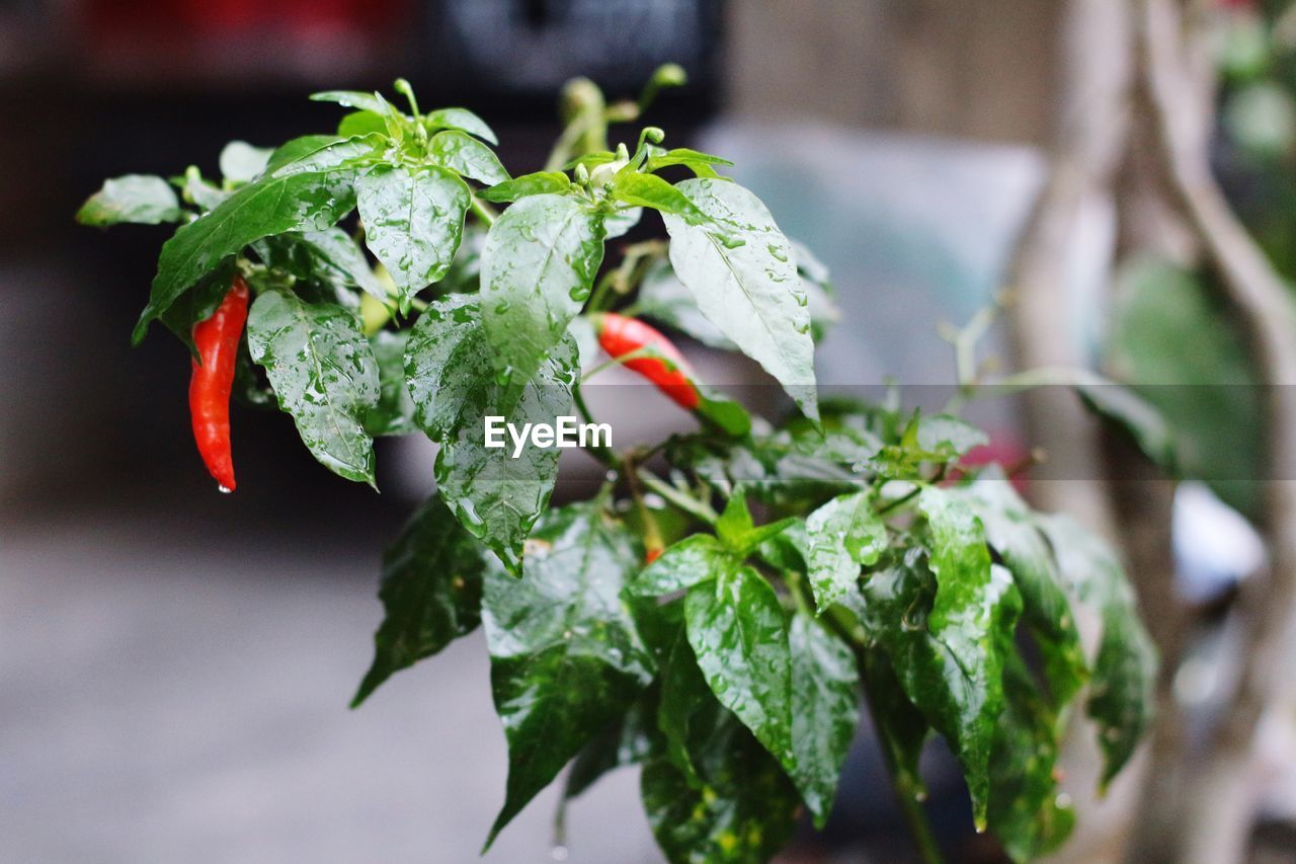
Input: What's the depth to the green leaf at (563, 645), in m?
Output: About 0.344 meters from the camera.
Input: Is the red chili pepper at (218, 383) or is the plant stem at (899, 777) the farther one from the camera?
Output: Looks like the plant stem.
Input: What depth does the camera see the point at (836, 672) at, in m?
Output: Looks like 0.362 meters.
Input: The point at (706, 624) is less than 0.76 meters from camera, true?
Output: Yep
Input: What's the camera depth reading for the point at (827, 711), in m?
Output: The point at (827, 711) sits about 0.357 meters away.
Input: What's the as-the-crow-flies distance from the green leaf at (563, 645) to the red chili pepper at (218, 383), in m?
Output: Approximately 0.084 meters.
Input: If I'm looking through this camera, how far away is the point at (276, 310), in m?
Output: About 0.315 meters from the camera.
